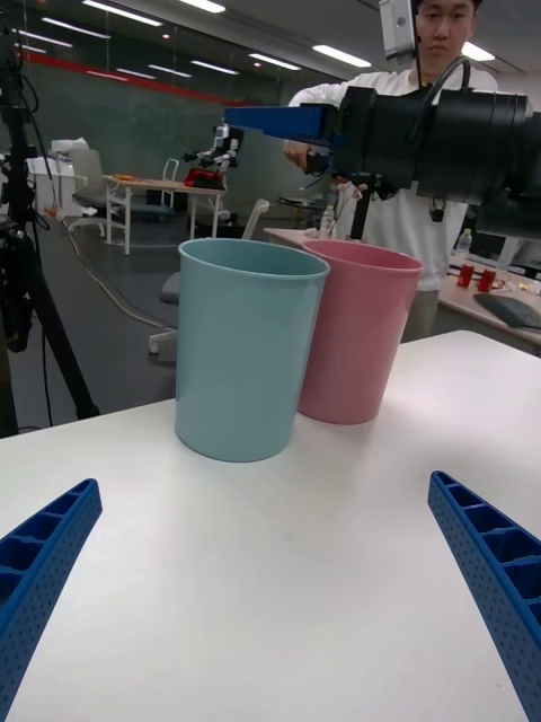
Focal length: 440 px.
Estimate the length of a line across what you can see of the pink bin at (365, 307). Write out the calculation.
Physical size ≈ 23.4 cm
Edges: (359, 423), (363, 245)
Size in pixels = √((363 - 359)² + (423 - 245)²) = 178 px
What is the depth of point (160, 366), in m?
2.348
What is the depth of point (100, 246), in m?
4.353
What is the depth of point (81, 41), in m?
4.481
